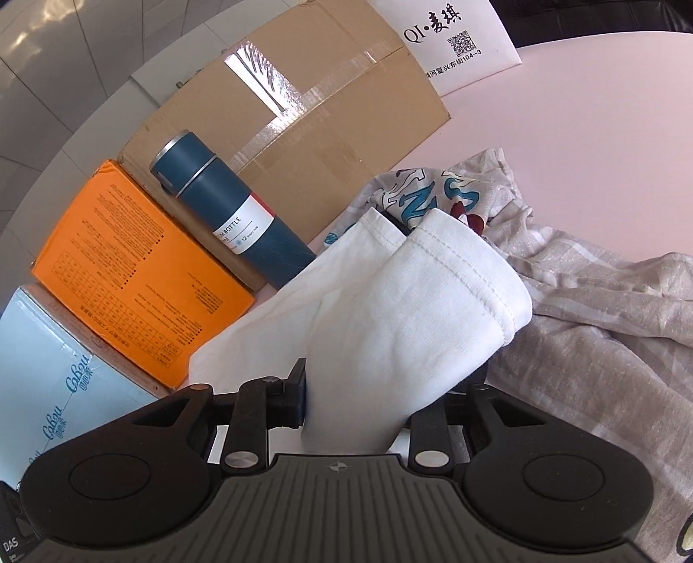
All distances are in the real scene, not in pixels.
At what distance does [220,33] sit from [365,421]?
15.066 ft

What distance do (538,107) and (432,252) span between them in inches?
14.83

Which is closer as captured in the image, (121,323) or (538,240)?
(538,240)

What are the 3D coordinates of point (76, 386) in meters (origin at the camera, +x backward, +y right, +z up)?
(-0.297, -0.328, -0.124)

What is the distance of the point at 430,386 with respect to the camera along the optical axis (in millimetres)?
81

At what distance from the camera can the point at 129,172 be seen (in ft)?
1.063

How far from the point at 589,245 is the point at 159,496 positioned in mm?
211

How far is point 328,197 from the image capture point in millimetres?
426

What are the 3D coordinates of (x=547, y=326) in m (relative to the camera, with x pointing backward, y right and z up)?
(-0.115, 0.090, -0.016)

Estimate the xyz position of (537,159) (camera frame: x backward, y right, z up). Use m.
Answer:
(-0.245, 0.190, 0.122)

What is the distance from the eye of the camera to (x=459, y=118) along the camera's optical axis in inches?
16.47

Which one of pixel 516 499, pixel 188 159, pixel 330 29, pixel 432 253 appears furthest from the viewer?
pixel 330 29

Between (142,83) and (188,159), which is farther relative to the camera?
(142,83)

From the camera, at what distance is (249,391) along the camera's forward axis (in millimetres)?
87

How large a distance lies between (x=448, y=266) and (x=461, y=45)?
0.576m

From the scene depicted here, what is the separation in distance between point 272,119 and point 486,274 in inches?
14.51

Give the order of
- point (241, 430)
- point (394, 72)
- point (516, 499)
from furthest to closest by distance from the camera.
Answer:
point (394, 72) → point (241, 430) → point (516, 499)

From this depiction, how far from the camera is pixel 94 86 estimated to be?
2144 mm

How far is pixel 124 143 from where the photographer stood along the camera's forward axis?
2881 mm

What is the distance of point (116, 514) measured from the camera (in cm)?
3.5

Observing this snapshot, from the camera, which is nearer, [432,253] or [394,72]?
[432,253]

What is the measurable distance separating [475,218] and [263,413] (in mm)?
163

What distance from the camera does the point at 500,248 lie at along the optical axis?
0.162 meters
